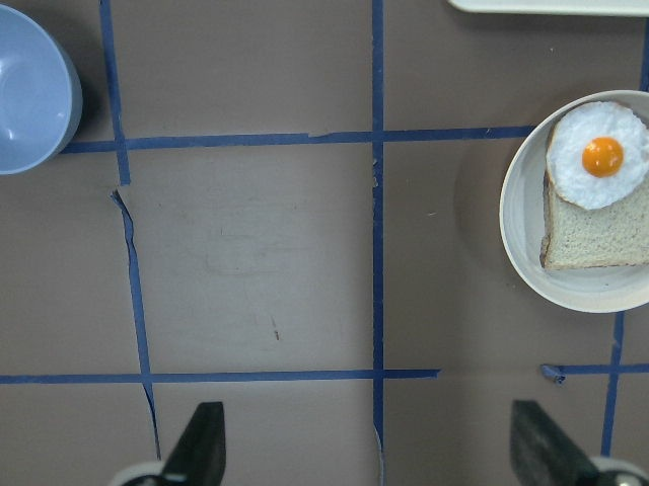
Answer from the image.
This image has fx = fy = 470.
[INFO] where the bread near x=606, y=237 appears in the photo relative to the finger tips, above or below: above
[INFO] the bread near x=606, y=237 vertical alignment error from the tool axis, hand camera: up by 3 centimetres
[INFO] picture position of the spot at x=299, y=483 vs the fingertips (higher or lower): lower
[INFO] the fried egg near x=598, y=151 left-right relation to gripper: right
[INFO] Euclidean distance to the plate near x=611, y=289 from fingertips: 40 centimetres
